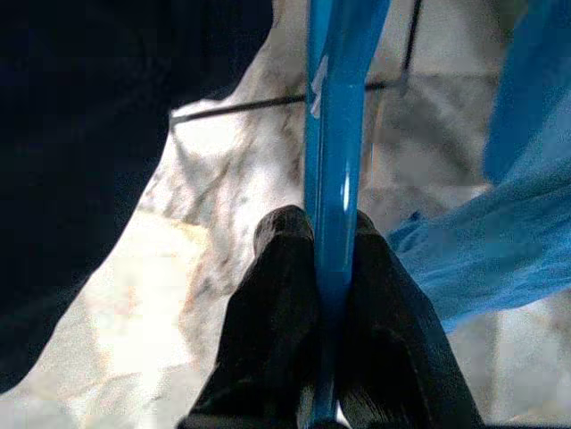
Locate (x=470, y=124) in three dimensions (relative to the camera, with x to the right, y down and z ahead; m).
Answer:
(0.435, -0.201, 0.853)

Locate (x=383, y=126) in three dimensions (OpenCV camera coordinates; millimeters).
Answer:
(227, -194, 846)

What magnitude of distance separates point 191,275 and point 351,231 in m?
0.722

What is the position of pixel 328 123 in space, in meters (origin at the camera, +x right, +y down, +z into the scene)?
(0.007, -0.015, 0.063)

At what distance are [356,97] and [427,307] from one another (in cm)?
3.8

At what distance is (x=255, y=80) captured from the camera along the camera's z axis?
886 mm

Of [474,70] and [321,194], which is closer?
[321,194]

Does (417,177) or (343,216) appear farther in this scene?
(417,177)

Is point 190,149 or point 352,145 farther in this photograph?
point 190,149

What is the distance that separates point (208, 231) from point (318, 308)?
0.727 metres

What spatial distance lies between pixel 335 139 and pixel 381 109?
2.804 ft

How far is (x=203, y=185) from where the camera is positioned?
799mm

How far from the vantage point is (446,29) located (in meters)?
0.923

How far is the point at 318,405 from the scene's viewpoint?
0.072m

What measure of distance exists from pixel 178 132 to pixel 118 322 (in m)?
0.427

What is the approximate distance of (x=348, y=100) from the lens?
0.204 feet

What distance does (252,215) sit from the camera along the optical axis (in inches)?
30.57

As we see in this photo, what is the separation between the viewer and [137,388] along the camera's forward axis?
2.252 feet

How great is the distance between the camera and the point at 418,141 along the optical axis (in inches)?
33.15

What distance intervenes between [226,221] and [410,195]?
0.410m

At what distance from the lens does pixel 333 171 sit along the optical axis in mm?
62
